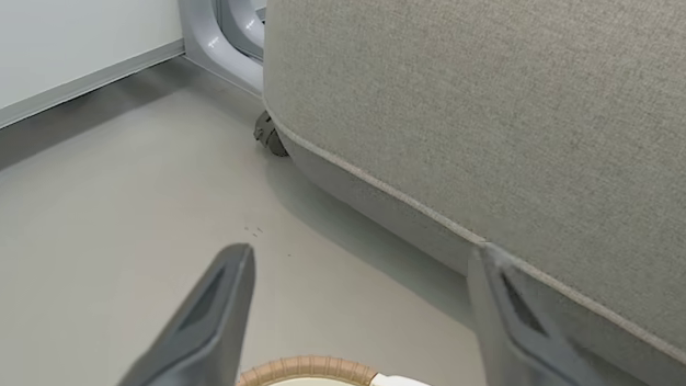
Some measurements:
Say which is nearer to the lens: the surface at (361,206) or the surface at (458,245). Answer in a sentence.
Out of the surface at (361,206) and the surface at (458,245), closest to the camera is the surface at (458,245).
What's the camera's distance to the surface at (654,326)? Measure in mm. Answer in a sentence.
The camera is separated from the surface at (654,326) by 378 millimetres.
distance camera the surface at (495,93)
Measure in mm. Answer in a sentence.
The distance between the lens and the surface at (495,93) is 386 millimetres.
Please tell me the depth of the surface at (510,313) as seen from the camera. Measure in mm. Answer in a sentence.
Seen from the camera, the surface at (510,313) lies at a depth of 97 millimetres.
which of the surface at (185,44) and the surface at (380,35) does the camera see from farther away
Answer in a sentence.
Of the surface at (185,44) and the surface at (380,35), the one sitting further away is the surface at (185,44).
